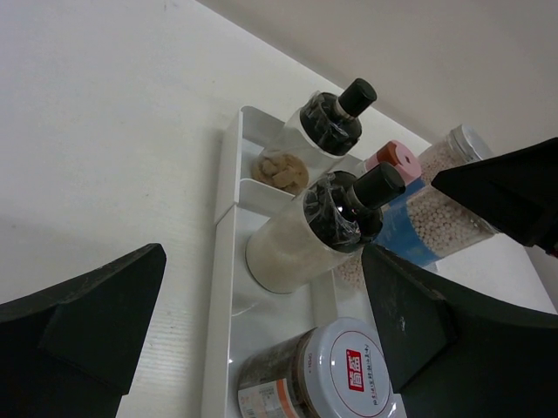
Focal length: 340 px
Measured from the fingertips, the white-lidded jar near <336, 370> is 8 centimetres away.
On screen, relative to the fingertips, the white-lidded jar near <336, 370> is lower.
